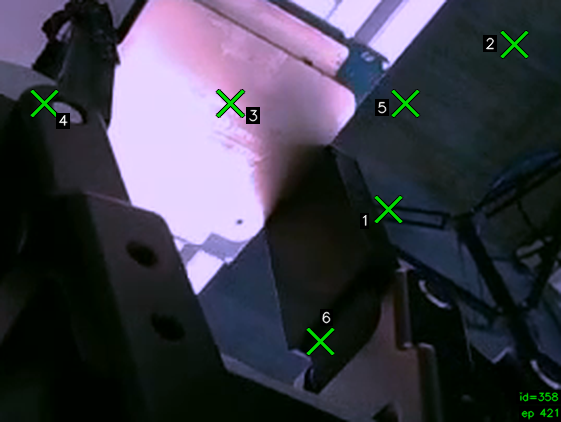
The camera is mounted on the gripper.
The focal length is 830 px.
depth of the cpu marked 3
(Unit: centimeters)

14.9

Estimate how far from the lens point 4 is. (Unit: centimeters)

10.8

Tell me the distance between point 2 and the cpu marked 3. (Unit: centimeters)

121.8

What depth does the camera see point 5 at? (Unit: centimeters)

132.7

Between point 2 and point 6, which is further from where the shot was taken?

point 2

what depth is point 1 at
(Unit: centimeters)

134.3

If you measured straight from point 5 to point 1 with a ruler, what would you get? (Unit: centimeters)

16.8

